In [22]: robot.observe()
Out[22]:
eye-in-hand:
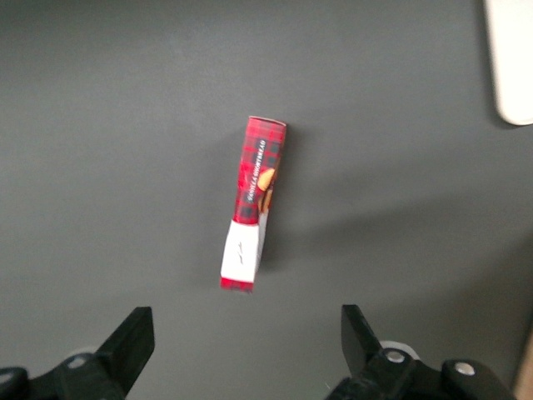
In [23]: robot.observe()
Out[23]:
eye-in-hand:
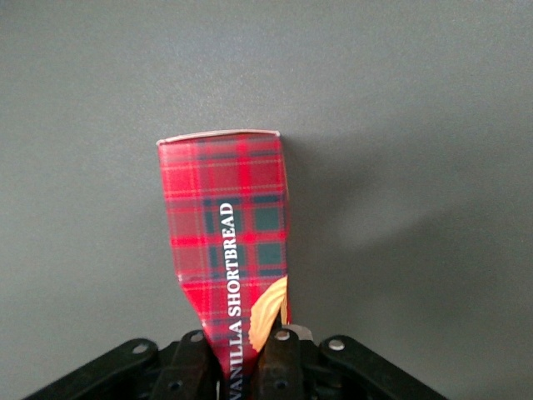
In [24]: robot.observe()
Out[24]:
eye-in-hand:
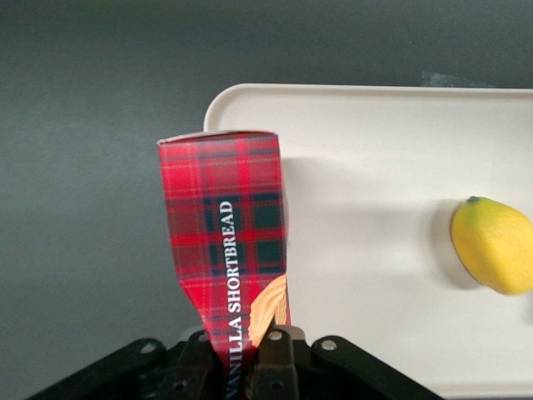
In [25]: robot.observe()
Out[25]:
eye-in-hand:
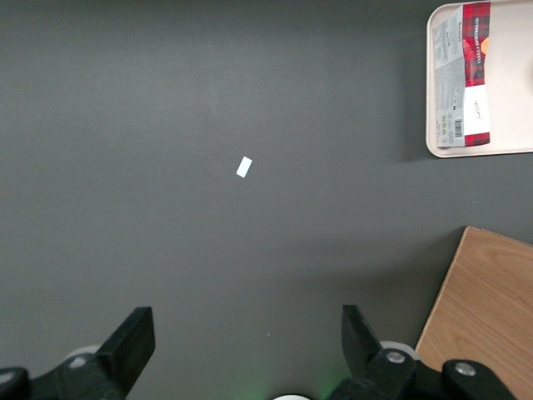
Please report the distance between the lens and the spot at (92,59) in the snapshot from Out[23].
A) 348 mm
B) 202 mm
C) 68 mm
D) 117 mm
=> B
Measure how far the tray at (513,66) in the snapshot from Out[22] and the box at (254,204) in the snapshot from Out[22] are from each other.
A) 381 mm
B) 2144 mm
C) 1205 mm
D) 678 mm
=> A
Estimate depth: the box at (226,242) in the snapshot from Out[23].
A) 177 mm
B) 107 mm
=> B
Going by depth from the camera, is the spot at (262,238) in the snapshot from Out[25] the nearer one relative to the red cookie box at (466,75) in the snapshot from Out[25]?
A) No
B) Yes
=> A
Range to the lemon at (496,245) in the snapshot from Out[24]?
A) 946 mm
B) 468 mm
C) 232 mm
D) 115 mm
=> C
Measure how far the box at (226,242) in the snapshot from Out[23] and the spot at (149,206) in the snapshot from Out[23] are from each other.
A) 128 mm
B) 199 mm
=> A
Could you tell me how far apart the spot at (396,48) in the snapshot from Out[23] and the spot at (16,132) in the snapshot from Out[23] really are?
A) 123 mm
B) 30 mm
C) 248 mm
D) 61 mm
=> C
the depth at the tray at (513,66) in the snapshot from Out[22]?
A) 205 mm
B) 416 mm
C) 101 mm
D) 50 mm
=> B
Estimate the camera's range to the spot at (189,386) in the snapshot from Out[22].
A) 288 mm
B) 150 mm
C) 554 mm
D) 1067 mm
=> C
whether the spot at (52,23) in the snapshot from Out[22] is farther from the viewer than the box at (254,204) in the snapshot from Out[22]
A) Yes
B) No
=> A
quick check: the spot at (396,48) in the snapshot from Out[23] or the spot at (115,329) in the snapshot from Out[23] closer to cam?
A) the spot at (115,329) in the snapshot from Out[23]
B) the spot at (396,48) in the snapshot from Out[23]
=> B
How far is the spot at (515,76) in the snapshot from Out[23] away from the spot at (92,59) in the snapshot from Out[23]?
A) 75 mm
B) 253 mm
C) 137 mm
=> B
